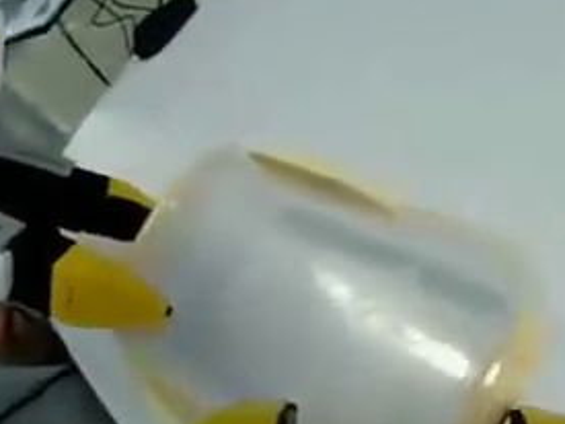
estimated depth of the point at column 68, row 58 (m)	2.214
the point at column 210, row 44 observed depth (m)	0.437
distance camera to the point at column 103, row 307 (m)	0.154
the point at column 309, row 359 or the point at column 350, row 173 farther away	point at column 350, row 173
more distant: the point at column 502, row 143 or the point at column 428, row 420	point at column 502, row 143
